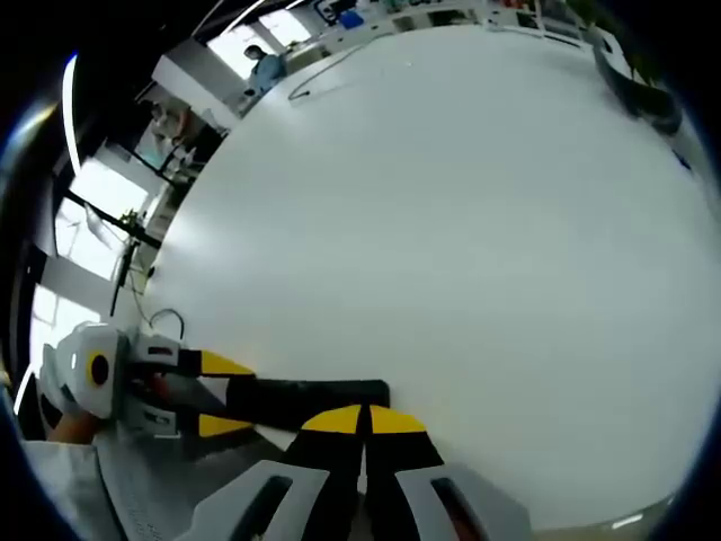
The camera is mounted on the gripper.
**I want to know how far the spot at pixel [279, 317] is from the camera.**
Close to 19 centimetres.

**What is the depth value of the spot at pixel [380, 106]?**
25 centimetres.

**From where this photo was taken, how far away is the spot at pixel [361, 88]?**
It's 31 centimetres away.

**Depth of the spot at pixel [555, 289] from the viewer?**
It's roughly 11 centimetres from the lens.

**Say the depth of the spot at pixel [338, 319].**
It's 17 centimetres away.

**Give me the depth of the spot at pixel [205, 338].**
The spot at pixel [205, 338] sits about 24 centimetres away.

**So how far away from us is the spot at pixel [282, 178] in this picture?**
Roughly 28 centimetres.

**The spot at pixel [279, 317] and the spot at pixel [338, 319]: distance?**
About 6 centimetres apart.

